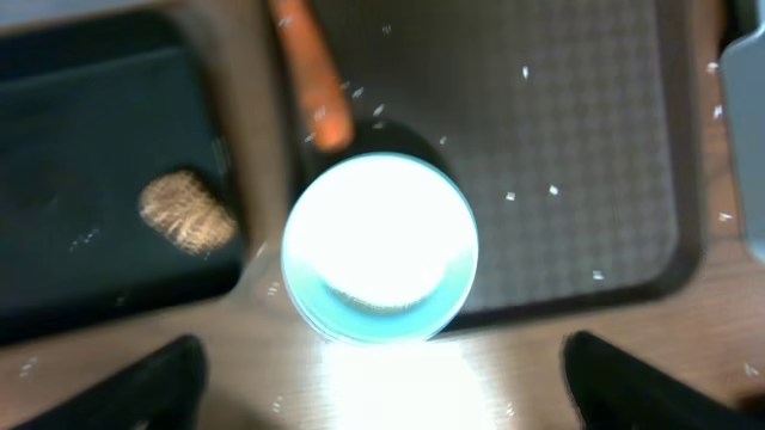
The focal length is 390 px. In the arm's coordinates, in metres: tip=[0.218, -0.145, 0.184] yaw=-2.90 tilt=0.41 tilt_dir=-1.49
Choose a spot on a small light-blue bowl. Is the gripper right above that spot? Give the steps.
Small light-blue bowl: at (343, 321)
Going straight down, the gripper lands at: (366, 251)
Offset right in the picture: about -0.015 m
Offset up in the picture: about -0.045 m
Picture right, in the arm's axes = (cos(yaw), sin(yaw)) = (cos(-2.90), sin(-2.90)) = (-0.971, -0.239)
Picture up, in the arm's axes = (-sin(yaw), cos(yaw)) = (0.239, -0.971)
Move = offset right * picture right + offset up * picture up = -0.015 * (-0.971, -0.239) + (-0.045) * (0.239, -0.971) = (0.004, 0.047) m
New position = tip + move = (0.218, -0.145) + (0.004, 0.047) = (0.222, -0.098) m
Length of the move = sqrt(0.004^2 + 0.047^2) = 0.047 m
Lined up (within 0.02 m)? 0.047 >= 0.02, so no
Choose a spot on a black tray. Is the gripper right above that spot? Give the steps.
Black tray: at (108, 123)
Going straight down, the gripper lands at: (366, 251)
Offset right in the picture: about -0.182 m
Offset up in the picture: about 0.089 m
Picture right, in the arm's axes = (cos(yaw), sin(yaw)) = (cos(-2.90), sin(-2.90)) = (-0.971, -0.239)
Picture up, in the arm's axes = (-sin(yaw), cos(yaw)) = (0.239, -0.971)
Move = offset right * picture right + offset up * picture up = -0.182 * (-0.971, -0.239) + 0.089 * (0.239, -0.971) = (0.198, -0.043) m
New position = tip + move = (0.218, -0.145) + (0.198, -0.043) = (0.416, -0.188) m
Length of the move = sqrt(0.198^2 + (-0.043)^2) = 0.203 m
Lined up (within 0.02 m)? 0.203 >= 0.02, so no
